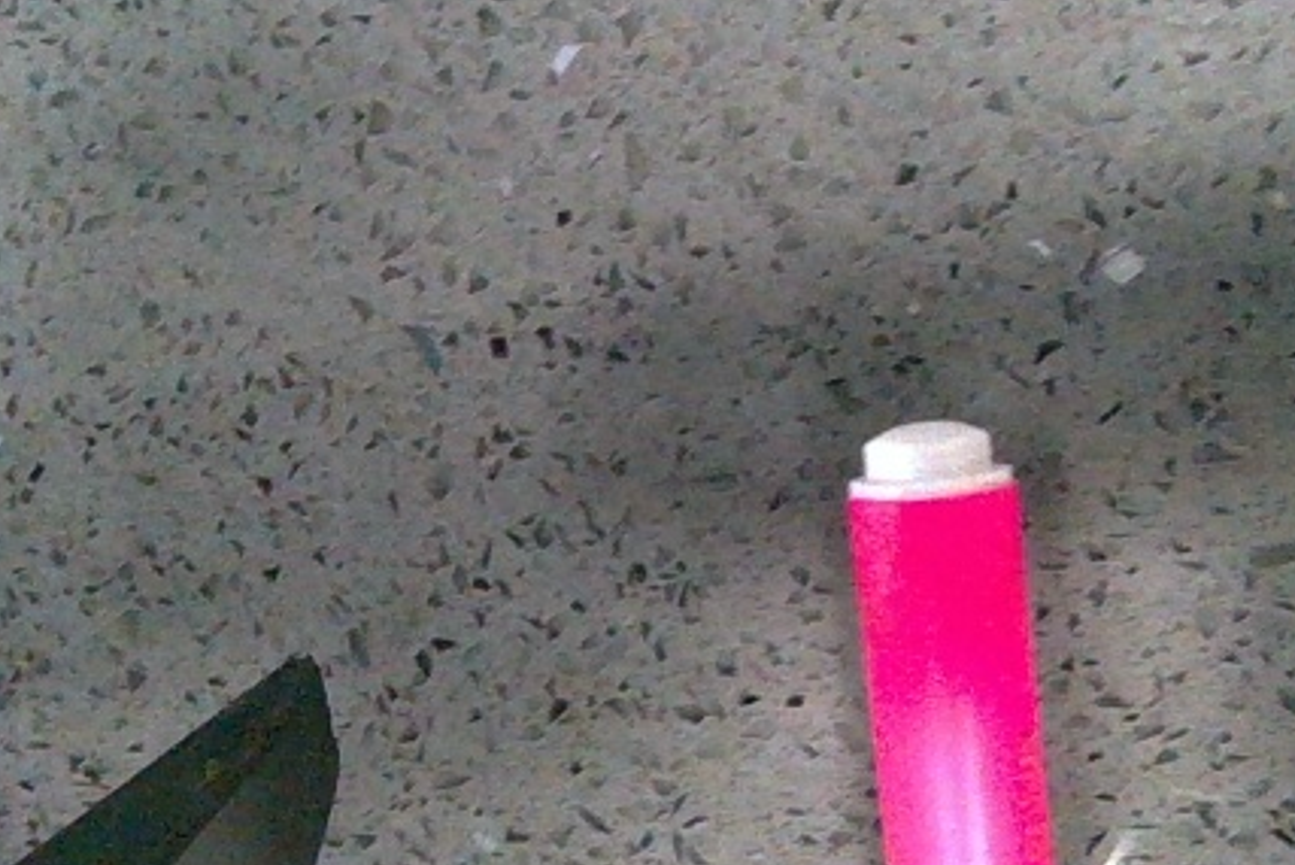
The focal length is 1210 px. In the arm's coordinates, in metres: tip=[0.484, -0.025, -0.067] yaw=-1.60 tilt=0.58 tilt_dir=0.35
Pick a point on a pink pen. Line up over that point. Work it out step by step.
Pink pen: pixel (932, 505)
Spot straight below the gripper: (833, 660)
Offset right in the picture ≈ 0.010 m
Offset up in the picture ≈ 0.016 m
Picture right, in the arm's axes = (cos(yaw), sin(yaw)) = (cos(-1.60), sin(-1.60)) = (-0.029, -1.000)
Picture up, in the arm's axes = (-sin(yaw), cos(yaw)) = (1.000, -0.029)
Move = offset right * picture right + offset up * picture up = 0.010 * (-0.029, -1.000) + 0.016 * (1.000, -0.029) = (0.016, -0.010) m
New position = tip + move = (0.484, -0.025) + (0.016, -0.010) = (0.500, -0.035) m
Length of the move = sqrt(0.016^2 + (-0.010)^2) = 0.019 m
Already lined up (within 0.02 m)? 0.019 < 0.02, so yes
